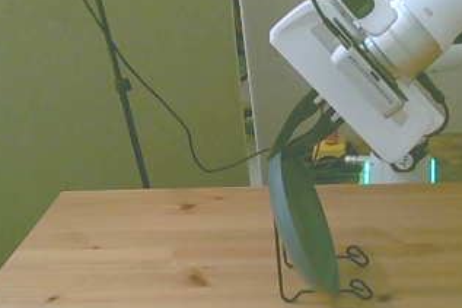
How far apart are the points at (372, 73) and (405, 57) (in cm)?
4.5
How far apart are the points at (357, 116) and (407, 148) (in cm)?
6.7
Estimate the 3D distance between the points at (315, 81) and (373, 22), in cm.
8.8
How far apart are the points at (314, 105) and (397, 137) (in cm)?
9.9
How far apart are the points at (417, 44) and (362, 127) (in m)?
0.109
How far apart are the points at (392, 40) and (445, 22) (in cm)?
5.4
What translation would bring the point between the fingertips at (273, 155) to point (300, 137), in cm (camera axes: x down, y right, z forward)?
-1.7, 3.3, -2.3
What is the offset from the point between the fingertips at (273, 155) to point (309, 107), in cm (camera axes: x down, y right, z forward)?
-4.8, 4.3, -4.0
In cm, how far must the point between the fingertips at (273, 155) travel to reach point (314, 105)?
8.0
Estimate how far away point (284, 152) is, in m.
0.658
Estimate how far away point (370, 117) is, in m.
0.627
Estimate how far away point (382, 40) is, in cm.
56.8
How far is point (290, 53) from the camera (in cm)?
60.2
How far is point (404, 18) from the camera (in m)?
0.558
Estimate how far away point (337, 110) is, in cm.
62.7
